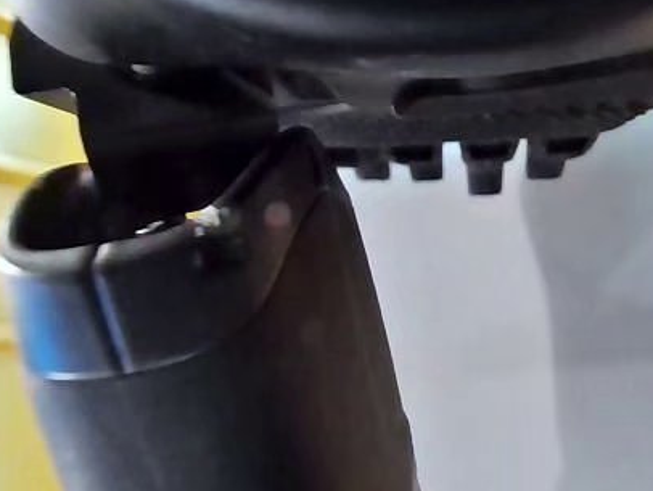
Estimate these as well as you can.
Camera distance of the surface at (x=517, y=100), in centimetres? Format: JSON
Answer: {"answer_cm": 9.9}
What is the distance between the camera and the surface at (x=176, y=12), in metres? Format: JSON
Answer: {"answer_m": 0.086}
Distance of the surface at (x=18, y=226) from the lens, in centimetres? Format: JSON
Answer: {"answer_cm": 7.1}
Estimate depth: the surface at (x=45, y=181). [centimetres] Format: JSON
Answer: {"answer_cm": 7.7}
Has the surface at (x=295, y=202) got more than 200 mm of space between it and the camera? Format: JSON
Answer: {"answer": false}
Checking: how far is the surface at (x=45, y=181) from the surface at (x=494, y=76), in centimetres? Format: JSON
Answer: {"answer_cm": 7.8}
